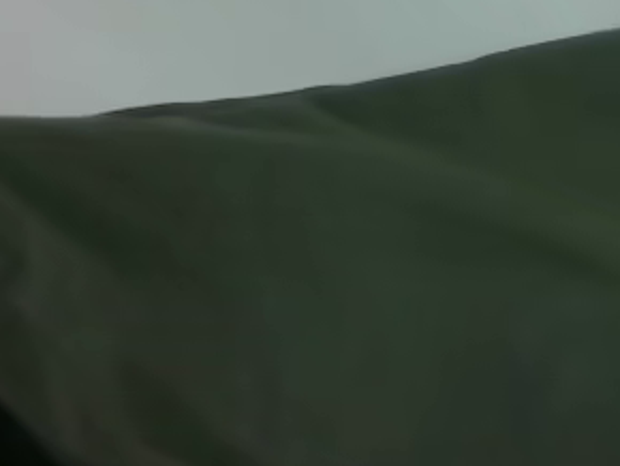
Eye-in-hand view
| measured distance pixel x=559, y=86 to the shirt @ x=501, y=351 | 0.163 m |
| Distance (pixel x=509, y=437, pixel x=548, y=257) | 0.081 m |
| sensor-to-shirt @ x=501, y=351 distance | 0.358 m |
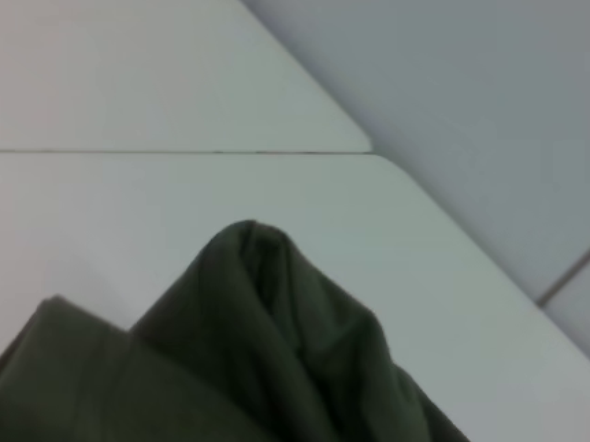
| measured distance pixel x=97, y=91 to pixel x=96, y=63 | 0.034 m |
| Distance (pixel x=556, y=34, pixel x=503, y=378) | 0.274 m |
| sensor-to-pixel x=503, y=397 distance | 0.514 m |
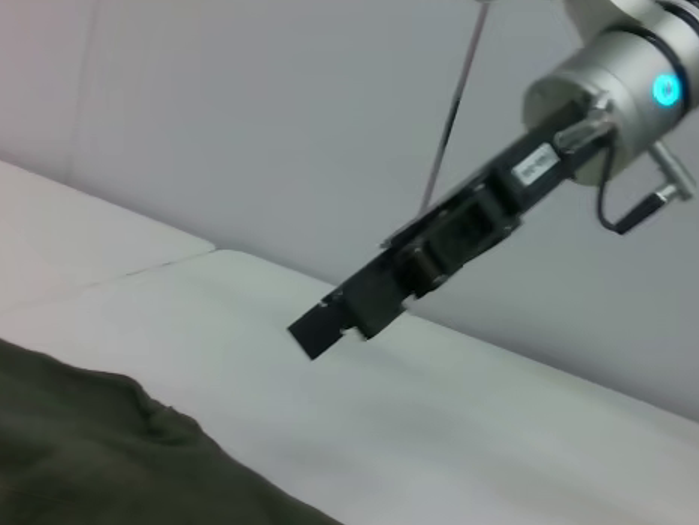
| measured distance the pale wall @ x=262, y=59 to pixel x=677, y=316 | 0.451 m |
| Distance (the shirt @ x=80, y=522, pixel x=66, y=518) | 0.006 m |
| sensor-to-pale wall @ x=262, y=59 distance | 0.887 m |
